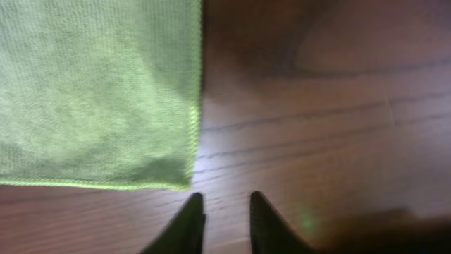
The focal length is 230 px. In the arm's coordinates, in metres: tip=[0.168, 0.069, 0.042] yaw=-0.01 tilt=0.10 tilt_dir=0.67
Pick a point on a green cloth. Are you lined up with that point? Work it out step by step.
Green cloth: pixel (101, 56)
Going straight down, the gripper lands at: (216, 148)
Error right in the image ≈ -0.063 m
Error up in the image ≈ 0.057 m
Image right, in the arm's axes = (cos(yaw), sin(yaw)) = (cos(-0.01), sin(-0.01)) = (1.000, -0.010)
Image up, in the arm's axes = (-sin(yaw), cos(yaw)) = (0.010, 1.000)
Move = error right · image right + error up · image up = -0.063 · (1.000, -0.010) + 0.057 · (0.010, 1.000) = (-0.062, 0.058) m
Goal = tip + move = (0.168, 0.069) + (-0.062, 0.058) = (0.106, 0.127) m
Distance to move = √((-0.062)² + 0.058²) = 0.085 m
Lined up (within 0.02 m)? 0.085 ≥ 0.02, so no
